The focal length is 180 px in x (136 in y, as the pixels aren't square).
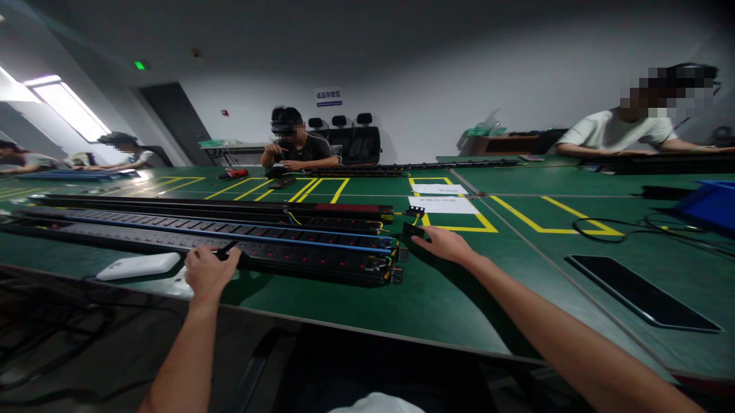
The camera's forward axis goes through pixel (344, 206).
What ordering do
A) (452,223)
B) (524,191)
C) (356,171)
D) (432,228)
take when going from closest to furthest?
(432,228), (452,223), (524,191), (356,171)

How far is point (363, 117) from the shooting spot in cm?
259.8

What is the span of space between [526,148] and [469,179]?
5.052 ft

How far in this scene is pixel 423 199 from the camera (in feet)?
2.34

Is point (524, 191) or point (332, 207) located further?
point (524, 191)

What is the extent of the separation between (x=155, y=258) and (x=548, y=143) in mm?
2864

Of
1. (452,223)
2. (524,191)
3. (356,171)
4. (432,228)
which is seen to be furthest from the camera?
(356,171)

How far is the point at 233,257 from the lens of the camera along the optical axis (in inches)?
15.85

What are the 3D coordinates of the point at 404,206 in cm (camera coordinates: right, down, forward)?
(21.7, 0.1, 65.1)

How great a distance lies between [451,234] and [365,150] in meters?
2.59

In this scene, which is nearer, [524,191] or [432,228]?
[432,228]

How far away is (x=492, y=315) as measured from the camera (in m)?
0.30

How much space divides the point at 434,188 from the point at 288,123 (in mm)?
984

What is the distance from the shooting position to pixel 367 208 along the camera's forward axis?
579 millimetres

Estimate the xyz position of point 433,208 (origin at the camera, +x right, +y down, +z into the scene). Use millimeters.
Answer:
(317, 10, 638)

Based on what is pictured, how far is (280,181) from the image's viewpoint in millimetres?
1036

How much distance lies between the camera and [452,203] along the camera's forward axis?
0.67 m

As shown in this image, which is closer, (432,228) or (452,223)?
(432,228)

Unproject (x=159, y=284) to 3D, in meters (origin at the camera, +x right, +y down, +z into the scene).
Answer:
(-0.444, 0.248, 0.427)

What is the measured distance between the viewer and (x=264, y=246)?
0.45m

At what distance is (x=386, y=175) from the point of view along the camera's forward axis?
100.6cm

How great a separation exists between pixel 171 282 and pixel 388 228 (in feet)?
1.89

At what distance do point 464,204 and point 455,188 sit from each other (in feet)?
0.61
